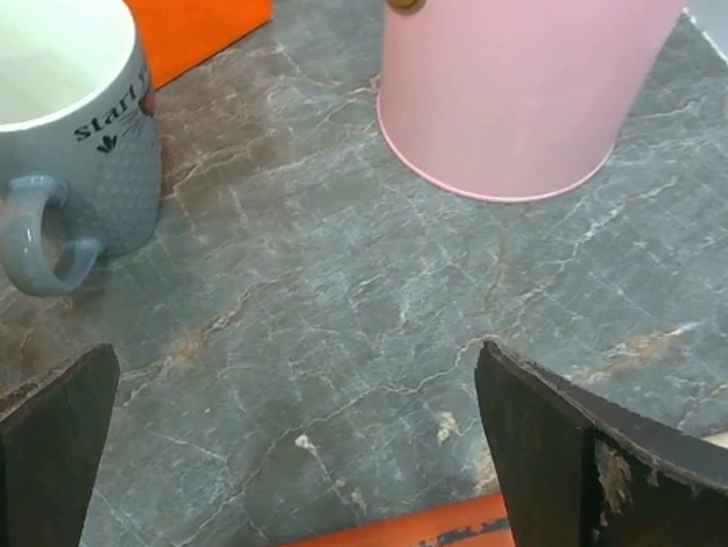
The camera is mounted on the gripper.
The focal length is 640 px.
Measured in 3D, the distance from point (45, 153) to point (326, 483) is 0.13 metres.
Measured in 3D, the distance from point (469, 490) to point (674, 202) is 0.15 metres.
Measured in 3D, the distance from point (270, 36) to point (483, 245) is 0.16 metres.
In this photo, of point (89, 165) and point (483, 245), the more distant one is point (483, 245).
